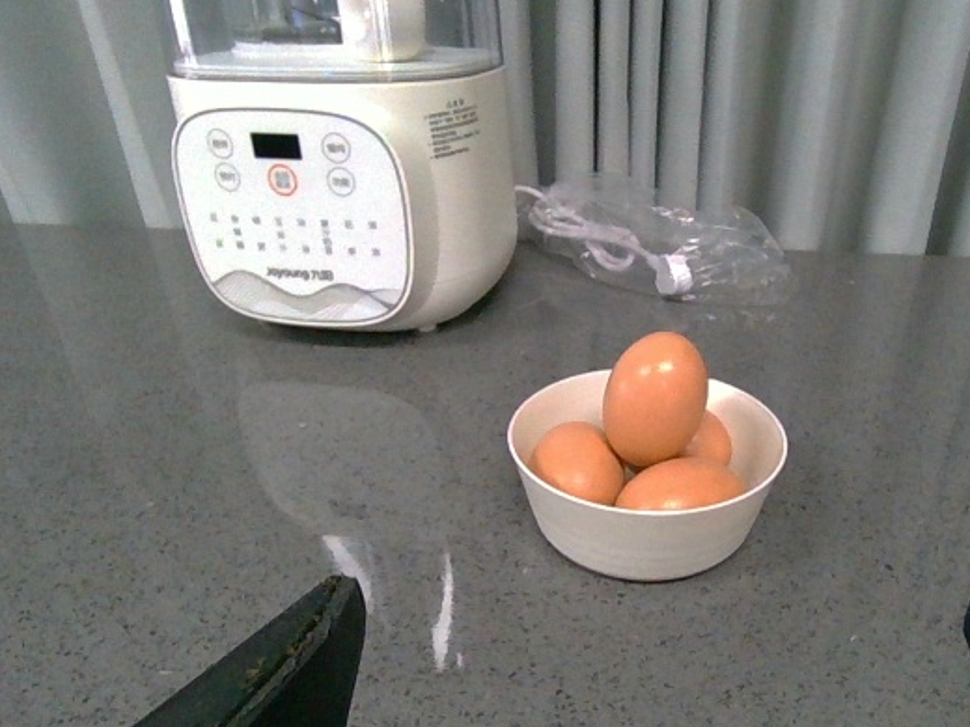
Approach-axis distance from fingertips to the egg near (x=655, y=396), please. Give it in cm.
Estimated 19.2 centimetres.
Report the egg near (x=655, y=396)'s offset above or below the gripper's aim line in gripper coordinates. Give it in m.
Shift 0.069 metres down.
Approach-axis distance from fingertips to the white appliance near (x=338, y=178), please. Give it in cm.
Estimated 37.3 centimetres.
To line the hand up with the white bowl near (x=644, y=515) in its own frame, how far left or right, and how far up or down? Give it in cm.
Move 1.1 centimetres right and 9.3 centimetres down.
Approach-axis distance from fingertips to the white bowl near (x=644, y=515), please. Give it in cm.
Estimated 14.5 centimetres.
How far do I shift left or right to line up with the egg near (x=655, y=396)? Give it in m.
It's 0.017 metres right.
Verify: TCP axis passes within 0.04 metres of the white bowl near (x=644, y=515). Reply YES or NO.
NO
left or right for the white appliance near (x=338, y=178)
Left.
